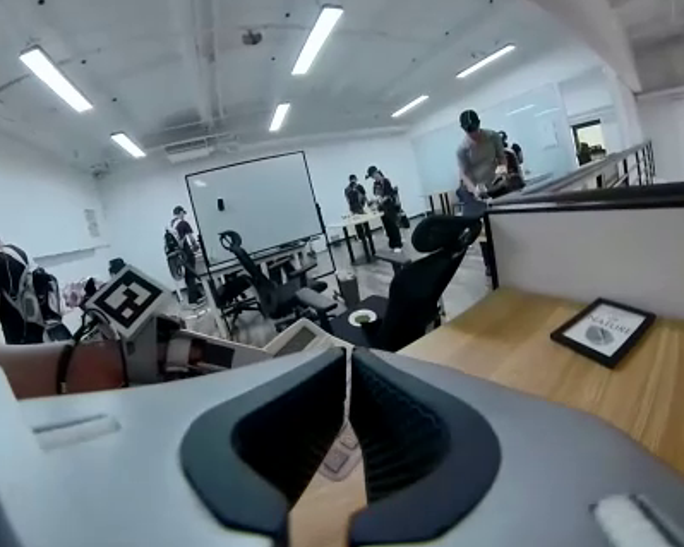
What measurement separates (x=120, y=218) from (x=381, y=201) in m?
5.241

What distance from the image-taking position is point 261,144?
497.8cm

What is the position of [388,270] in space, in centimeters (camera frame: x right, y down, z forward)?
(68.9, -4.4, 381.1)

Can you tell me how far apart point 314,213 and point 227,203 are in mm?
905

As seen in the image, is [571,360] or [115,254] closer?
[571,360]

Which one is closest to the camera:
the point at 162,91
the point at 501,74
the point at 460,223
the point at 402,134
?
the point at 460,223

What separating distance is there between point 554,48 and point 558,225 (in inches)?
212.99

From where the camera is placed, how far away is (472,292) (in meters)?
2.432

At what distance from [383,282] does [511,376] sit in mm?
2995

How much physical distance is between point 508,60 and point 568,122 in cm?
176.8

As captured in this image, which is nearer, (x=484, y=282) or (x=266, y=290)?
(x=266, y=290)

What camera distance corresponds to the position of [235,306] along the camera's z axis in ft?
10.633

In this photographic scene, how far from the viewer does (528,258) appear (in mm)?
635

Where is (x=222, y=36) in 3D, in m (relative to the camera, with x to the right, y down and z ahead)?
(-1.666, -3.063, 2.378)

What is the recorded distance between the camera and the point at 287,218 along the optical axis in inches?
102.20

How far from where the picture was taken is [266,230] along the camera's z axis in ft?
8.333

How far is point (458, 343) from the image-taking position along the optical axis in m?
0.574

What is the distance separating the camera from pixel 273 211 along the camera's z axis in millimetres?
2533

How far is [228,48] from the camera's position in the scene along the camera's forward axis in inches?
105.51

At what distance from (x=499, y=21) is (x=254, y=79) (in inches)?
183.65

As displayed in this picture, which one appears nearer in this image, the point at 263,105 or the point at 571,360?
the point at 571,360

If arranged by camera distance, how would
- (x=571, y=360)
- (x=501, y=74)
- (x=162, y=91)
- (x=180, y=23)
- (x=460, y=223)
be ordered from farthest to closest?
1. (x=501, y=74)
2. (x=162, y=91)
3. (x=180, y=23)
4. (x=460, y=223)
5. (x=571, y=360)

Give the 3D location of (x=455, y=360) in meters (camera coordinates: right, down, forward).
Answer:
(0.240, 0.194, 0.525)
